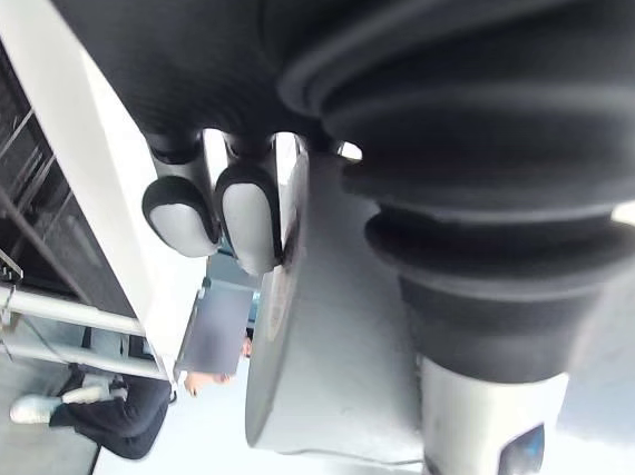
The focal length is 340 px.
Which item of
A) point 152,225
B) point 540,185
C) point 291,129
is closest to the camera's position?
point 540,185

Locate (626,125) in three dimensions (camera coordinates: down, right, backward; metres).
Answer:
(-0.016, 0.044, -0.048)

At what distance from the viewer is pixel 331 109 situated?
0.065m

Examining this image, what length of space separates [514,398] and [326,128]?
6.6 centimetres

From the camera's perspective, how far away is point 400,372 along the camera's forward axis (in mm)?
88

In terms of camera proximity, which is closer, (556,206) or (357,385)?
(556,206)

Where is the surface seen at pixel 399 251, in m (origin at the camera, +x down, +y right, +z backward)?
(0.003, 0.015, -0.062)

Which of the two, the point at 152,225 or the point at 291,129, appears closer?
the point at 291,129

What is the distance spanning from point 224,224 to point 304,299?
39mm

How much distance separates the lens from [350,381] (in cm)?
8.9

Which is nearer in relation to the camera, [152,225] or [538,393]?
[538,393]

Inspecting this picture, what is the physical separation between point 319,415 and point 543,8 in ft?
0.316

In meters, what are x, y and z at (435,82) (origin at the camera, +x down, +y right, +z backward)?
(-0.022, 0.017, -0.049)

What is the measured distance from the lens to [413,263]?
6.1 centimetres

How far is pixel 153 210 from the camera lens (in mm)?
105

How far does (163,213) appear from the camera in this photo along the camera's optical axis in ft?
0.345

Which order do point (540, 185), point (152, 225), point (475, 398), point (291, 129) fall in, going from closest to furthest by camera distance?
point (540, 185), point (475, 398), point (291, 129), point (152, 225)

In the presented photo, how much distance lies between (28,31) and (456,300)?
0.774ft

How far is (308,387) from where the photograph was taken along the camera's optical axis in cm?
9.0

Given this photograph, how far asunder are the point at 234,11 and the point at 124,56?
2.9cm

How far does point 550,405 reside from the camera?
68mm

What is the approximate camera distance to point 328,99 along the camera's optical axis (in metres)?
0.064

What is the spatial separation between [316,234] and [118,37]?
0.188 ft
